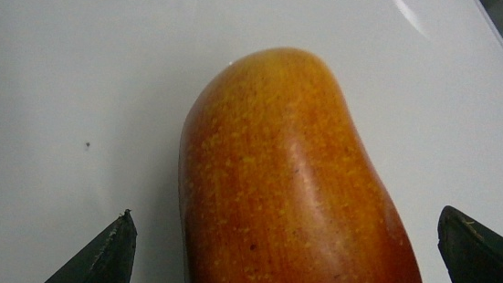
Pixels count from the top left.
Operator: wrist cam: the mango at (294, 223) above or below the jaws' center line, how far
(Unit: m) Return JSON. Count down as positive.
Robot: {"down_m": -0.018}
